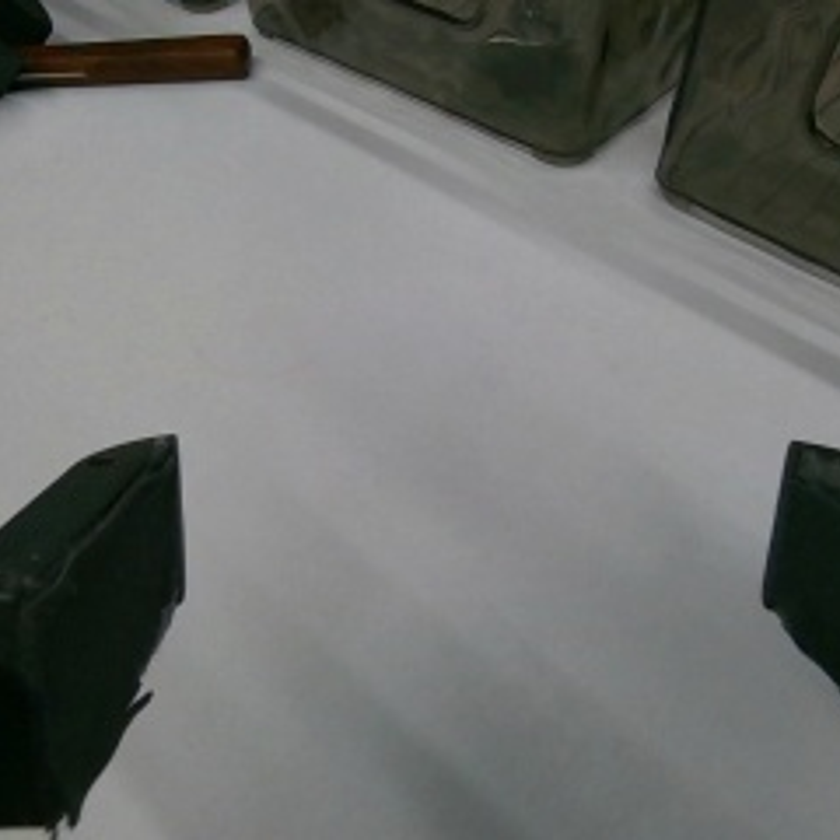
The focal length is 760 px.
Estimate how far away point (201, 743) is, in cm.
12.9
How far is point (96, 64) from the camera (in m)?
0.262
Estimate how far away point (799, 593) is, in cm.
8.9
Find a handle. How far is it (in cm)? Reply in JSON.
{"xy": [204, 57], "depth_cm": 25.8}
